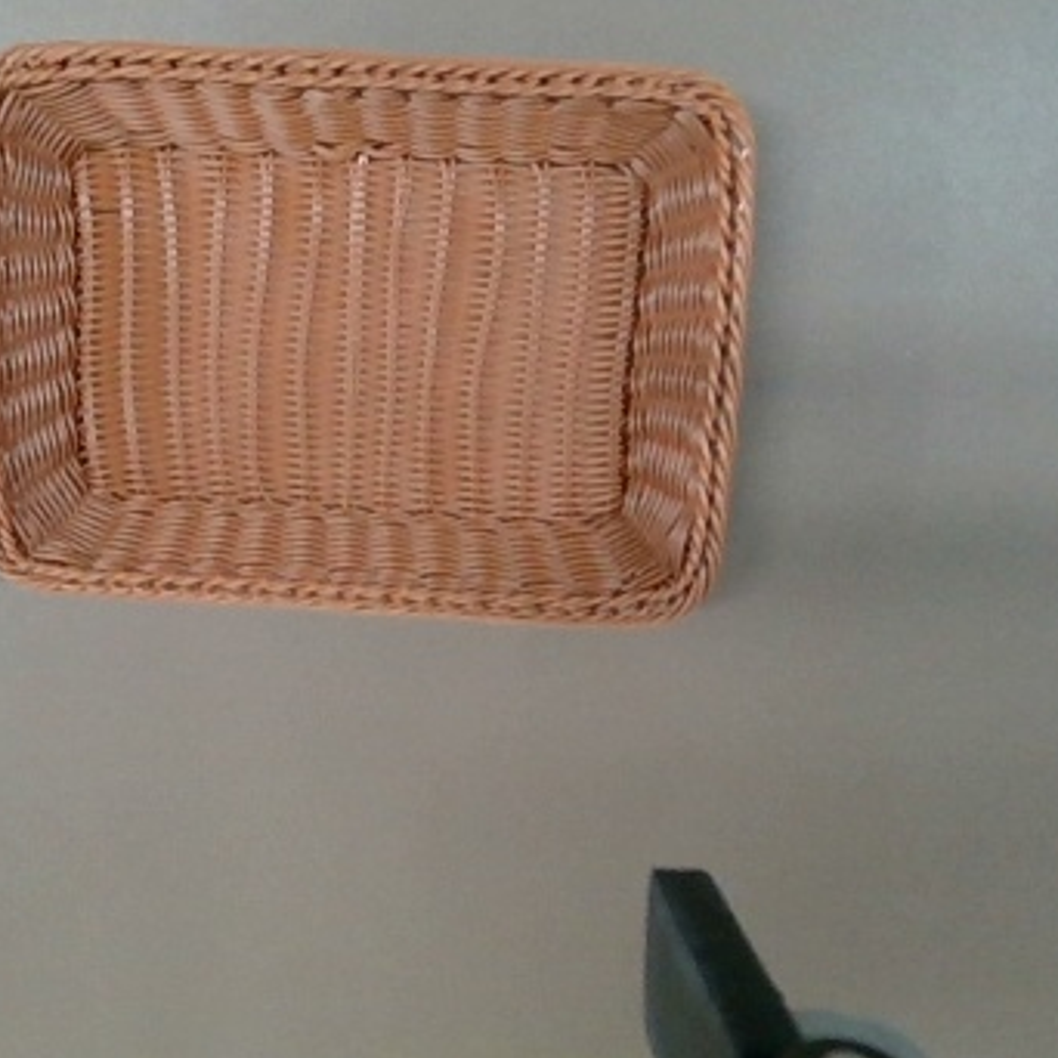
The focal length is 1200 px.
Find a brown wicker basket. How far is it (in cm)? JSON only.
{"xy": [338, 329], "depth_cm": 58.6}
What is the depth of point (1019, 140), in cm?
56.3
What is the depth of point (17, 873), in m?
0.647
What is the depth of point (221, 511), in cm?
60.0
